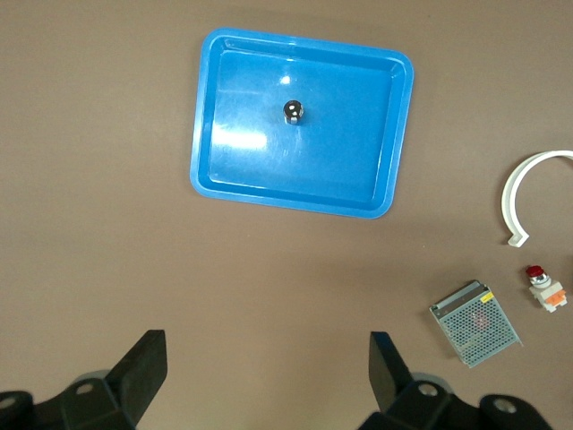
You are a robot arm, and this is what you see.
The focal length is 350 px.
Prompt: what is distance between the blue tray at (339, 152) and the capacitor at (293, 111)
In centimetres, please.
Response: 11.1 centimeters

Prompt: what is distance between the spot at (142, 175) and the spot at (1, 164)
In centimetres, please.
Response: 24.3 centimeters

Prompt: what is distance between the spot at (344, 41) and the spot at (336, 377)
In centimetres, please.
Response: 59.0 centimeters

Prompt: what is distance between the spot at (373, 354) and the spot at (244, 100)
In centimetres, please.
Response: 50.9 centimeters

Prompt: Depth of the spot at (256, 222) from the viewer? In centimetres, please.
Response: 60.2 centimeters

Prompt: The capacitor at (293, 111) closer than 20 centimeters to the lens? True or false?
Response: False

